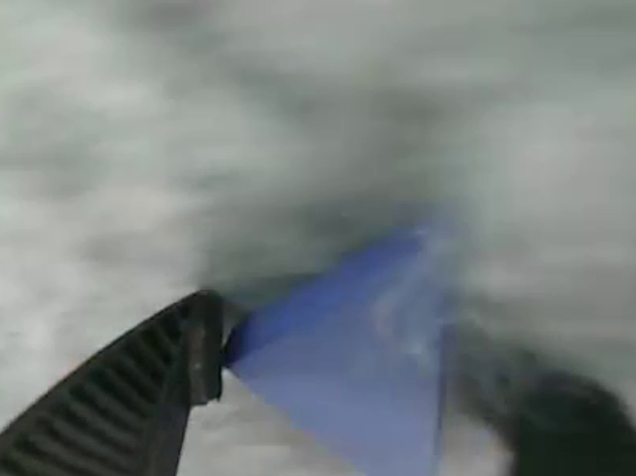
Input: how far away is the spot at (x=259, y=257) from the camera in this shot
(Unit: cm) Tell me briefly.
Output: It's about 10.4 cm away.
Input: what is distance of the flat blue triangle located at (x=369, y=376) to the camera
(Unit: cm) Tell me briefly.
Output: I'd say 11.5 cm.
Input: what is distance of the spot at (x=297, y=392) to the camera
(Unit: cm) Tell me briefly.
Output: 11.8 cm, roughly.
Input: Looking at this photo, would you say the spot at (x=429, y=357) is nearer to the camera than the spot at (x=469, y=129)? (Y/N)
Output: N.
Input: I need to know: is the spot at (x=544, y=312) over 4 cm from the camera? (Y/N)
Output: Y.
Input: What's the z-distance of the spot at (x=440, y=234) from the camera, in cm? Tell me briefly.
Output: It's roughly 9.5 cm from the lens.
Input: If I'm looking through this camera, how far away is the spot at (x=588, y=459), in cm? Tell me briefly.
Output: Around 9.4 cm.
